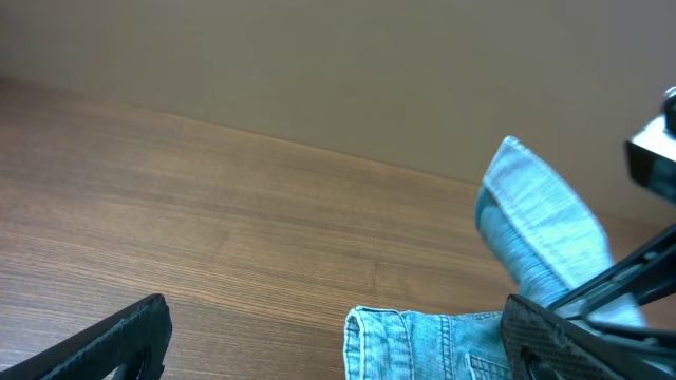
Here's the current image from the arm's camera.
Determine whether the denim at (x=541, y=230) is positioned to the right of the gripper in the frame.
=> yes
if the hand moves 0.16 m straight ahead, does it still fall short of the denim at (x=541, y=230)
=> no
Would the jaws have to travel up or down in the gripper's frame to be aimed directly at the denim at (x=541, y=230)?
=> down
